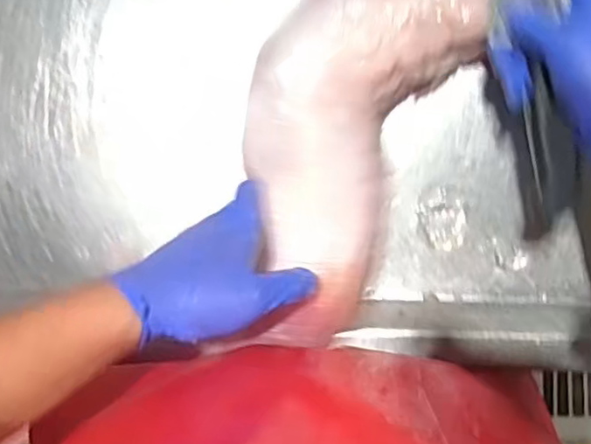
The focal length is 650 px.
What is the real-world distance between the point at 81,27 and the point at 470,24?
0.330 meters

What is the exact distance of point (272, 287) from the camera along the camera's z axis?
40.5 cm

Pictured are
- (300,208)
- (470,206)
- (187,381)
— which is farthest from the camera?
(470,206)

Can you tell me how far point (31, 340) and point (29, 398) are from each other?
31 millimetres

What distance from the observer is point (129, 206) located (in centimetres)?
56.0

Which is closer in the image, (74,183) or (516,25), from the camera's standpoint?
(516,25)

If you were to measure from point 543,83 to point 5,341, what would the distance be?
352mm

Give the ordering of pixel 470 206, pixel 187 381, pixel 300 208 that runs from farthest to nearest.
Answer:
1. pixel 470 206
2. pixel 300 208
3. pixel 187 381

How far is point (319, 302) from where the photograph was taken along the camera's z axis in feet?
1.532

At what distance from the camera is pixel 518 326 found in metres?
0.514

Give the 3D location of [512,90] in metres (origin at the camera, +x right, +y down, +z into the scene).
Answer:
(0.147, -0.089, 0.428)

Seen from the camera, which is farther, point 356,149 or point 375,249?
point 375,249

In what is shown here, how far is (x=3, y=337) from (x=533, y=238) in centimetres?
38.7

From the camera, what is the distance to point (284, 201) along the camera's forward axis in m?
0.481

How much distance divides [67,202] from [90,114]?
3.03 inches

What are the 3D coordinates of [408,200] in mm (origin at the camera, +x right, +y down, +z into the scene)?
(94, -18, 532)

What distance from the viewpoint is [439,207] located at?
52.9 cm

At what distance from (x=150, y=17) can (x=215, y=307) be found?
0.300 m

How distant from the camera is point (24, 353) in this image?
35.1 centimetres

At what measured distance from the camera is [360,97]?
0.482 meters

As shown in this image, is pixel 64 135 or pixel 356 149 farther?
pixel 64 135

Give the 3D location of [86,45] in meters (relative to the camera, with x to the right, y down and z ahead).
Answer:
(-0.180, -0.153, 0.568)

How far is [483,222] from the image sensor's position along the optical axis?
0.526 meters
